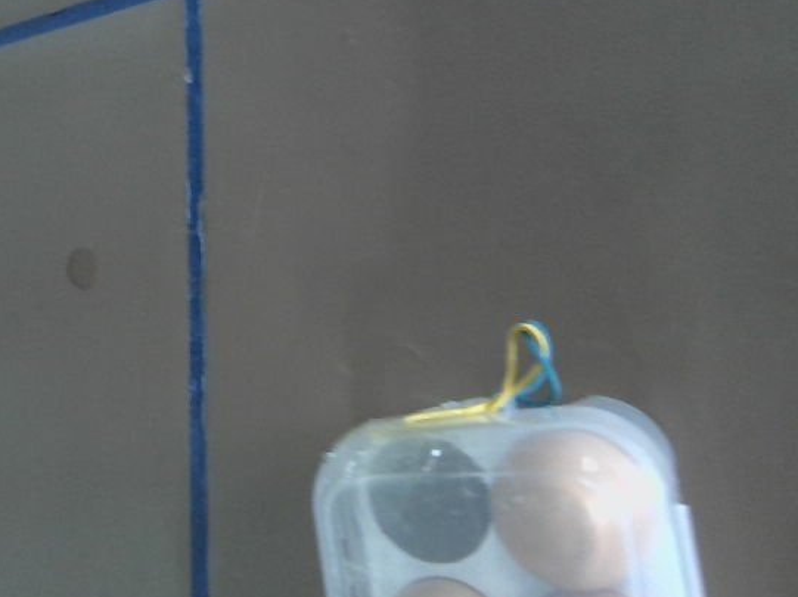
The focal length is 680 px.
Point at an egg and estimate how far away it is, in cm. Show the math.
Pixel: (573, 498)
Edge pixels: (527, 567), (617, 448)
Span in the image = sqrt((617 - 527)^2 + (567 - 448)^2) = 149 px
Actual span: about 4.2 cm
Distance = focal length * actual span / span in the image = 680 * 4.2 / 149 = 19.2 cm
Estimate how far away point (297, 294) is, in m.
0.286
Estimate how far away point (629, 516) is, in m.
0.185
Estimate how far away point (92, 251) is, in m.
0.350
